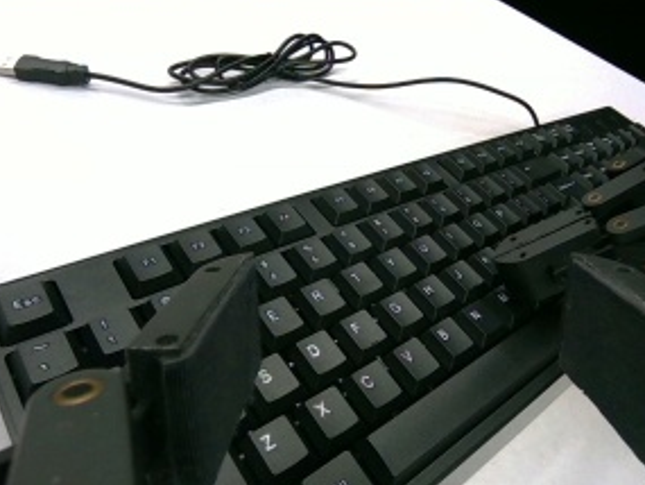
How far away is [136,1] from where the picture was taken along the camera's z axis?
0.388 m

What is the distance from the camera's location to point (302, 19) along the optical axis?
0.426 metres

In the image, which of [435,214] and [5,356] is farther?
[435,214]

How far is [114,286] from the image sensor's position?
174mm

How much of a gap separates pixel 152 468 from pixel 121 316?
102mm

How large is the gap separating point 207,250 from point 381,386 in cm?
8.1

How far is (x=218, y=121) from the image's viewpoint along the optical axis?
292mm

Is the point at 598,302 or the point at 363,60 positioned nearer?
the point at 598,302

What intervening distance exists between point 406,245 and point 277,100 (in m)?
0.156

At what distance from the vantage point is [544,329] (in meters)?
0.194

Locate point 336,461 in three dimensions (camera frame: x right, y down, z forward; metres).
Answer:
(0.004, 0.064, 0.143)

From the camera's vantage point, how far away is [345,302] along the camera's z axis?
0.600 ft

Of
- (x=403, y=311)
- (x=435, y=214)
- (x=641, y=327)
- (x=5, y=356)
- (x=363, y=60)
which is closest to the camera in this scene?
(x=641, y=327)

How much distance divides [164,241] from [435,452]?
12.2cm

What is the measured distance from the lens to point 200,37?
1.200 ft

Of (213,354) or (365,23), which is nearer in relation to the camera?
(213,354)

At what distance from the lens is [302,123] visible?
307 millimetres

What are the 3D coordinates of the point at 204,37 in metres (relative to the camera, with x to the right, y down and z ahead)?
(-0.084, -0.148, 0.367)

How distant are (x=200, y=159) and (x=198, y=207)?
3.8 centimetres

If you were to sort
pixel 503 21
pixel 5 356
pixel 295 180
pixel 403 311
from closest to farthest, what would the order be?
pixel 5 356 < pixel 403 311 < pixel 295 180 < pixel 503 21

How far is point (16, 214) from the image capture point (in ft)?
0.709

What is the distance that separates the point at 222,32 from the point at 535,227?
0.281 meters

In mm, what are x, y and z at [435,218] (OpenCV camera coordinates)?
(54, -11, 231)
